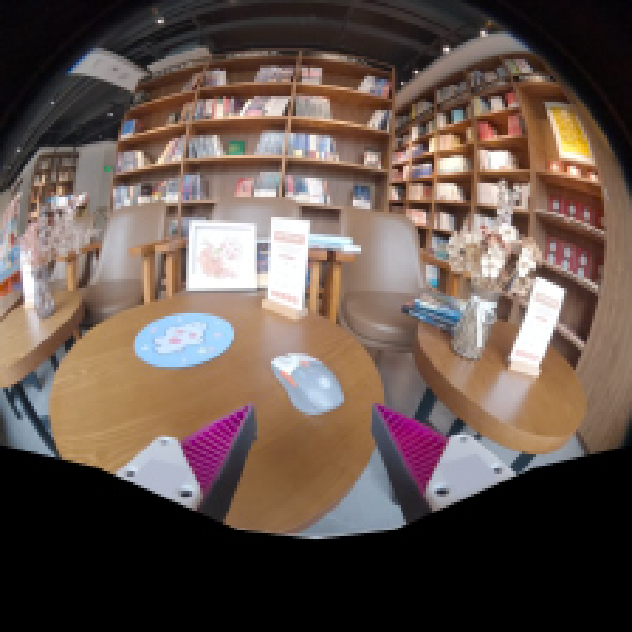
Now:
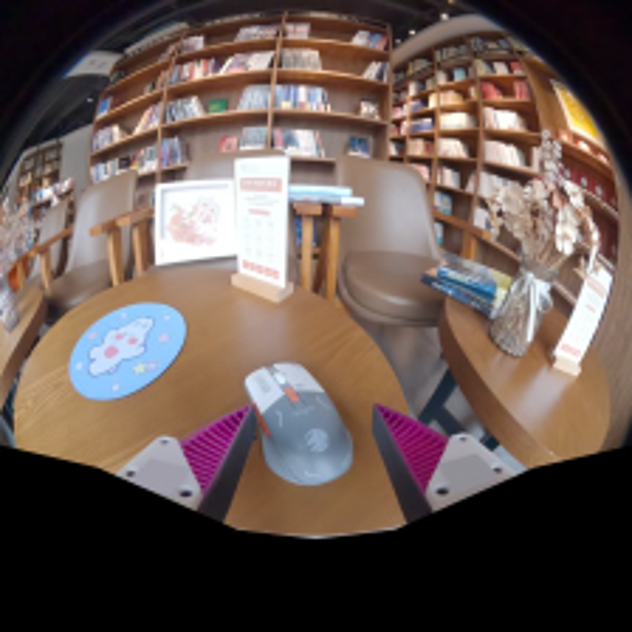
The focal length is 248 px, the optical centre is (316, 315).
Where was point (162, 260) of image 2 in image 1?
[192, 287]
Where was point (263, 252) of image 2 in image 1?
[287, 284]
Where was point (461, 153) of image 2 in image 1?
[456, 197]
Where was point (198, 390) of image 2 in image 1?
[248, 363]
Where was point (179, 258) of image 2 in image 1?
[207, 286]
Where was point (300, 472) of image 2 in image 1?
[314, 398]
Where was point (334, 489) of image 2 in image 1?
[333, 413]
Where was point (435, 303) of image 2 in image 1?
[417, 331]
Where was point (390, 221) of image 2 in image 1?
[385, 265]
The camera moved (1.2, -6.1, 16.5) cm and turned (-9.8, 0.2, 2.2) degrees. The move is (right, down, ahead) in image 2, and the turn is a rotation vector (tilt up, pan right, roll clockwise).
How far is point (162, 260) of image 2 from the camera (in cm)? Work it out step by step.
Match in image 1: (192, 287)
Lens distortion: too large to triangulate
Depth by eye ≈ 67.7 cm
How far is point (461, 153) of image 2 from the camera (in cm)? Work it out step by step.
Match in image 1: (456, 197)
Lens distortion: too large to triangulate
Depth by eye ≈ 176.0 cm
